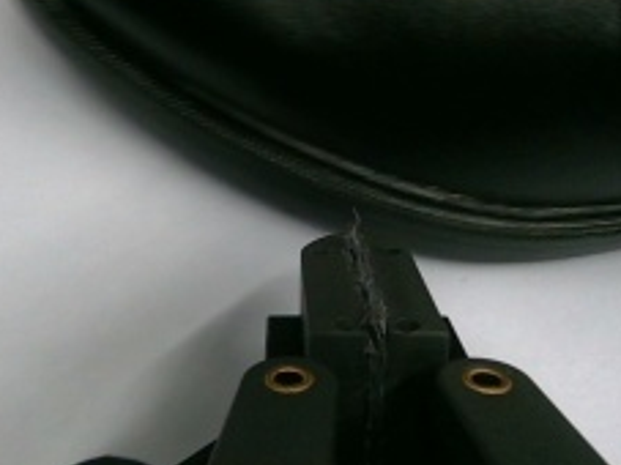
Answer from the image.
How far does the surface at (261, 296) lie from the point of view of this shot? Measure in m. ~0.133 m
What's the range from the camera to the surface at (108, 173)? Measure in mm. ~143 mm
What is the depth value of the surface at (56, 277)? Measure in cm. ~13.0 cm
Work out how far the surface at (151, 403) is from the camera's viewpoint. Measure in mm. ~120 mm
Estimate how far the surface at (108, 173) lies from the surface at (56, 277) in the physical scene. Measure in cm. ~2.9 cm
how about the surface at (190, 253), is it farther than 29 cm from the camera No
